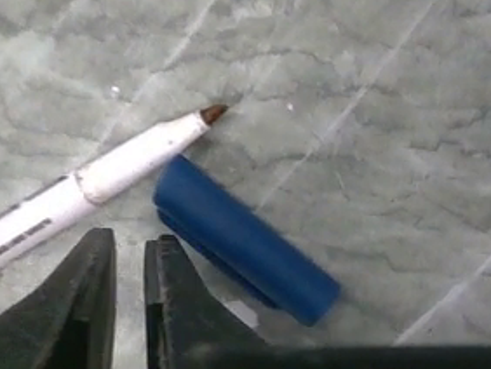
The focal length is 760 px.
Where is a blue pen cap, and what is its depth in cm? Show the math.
Location: (215, 223)
Edges: (160, 179), (325, 313)
Size in pixels = sqrt((325 - 160)**2 + (313 - 179)**2) = 213 px
Physical size ~ 4.2 cm
Distance = focal length * physical size / size in pixels = 760 * 4.2 / 213 = 15.0 cm
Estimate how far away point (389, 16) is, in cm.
14.4
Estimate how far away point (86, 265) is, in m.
0.125
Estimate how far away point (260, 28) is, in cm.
15.2
